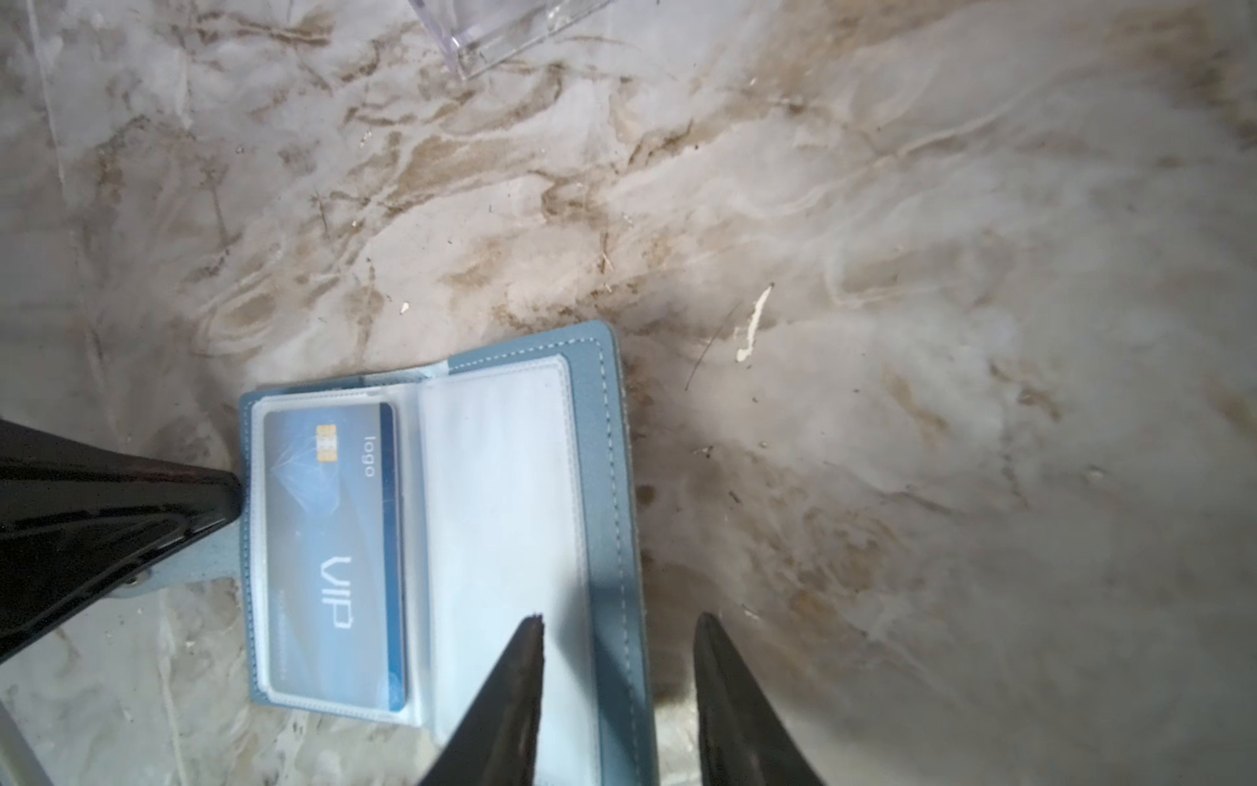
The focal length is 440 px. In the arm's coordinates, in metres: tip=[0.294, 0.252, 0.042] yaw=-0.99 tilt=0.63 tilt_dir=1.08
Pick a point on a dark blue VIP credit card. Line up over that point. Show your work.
Dark blue VIP credit card: pixel (332, 544)
Spot straight below the gripper: (614, 640)
Offset right in the image ≈ -0.097 m
Offset up in the image ≈ 0.009 m
Image right, in the arm's axes = (cos(yaw), sin(yaw)) = (cos(-0.99), sin(-0.99)) = (0.549, -0.836)
Image up, in the arm's axes = (-sin(yaw), cos(yaw)) = (0.836, 0.549)
Move = offset right · image right + offset up · image up = -0.097 · (0.549, -0.836) + 0.009 · (0.836, 0.549) = (-0.046, 0.086) m
New position = tip + move = (0.294, 0.252) + (-0.046, 0.086) = (0.248, 0.338) m
Distance to move = √((-0.046)² + 0.086²) = 0.098 m
Lined up before the move (within 0.02 m)? 0.098 ≥ 0.02, so no
